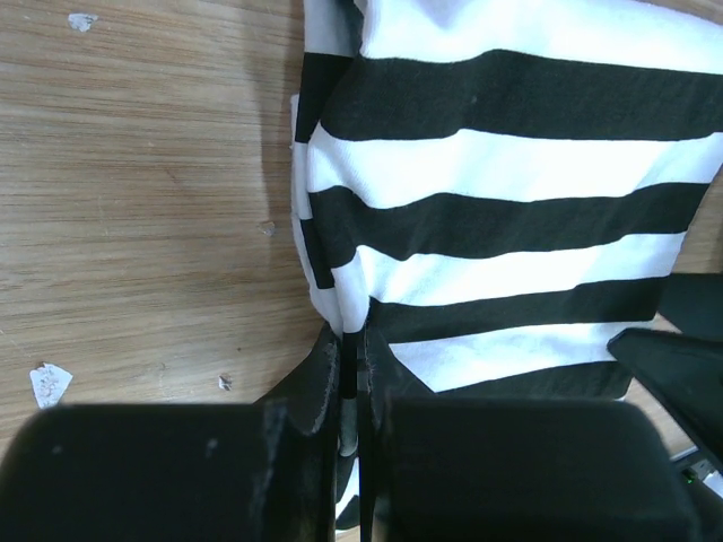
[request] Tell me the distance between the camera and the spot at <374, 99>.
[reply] 4.1 inches.
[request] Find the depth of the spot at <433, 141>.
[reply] 4.5 inches.
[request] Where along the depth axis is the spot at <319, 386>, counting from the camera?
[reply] 3.4 inches.
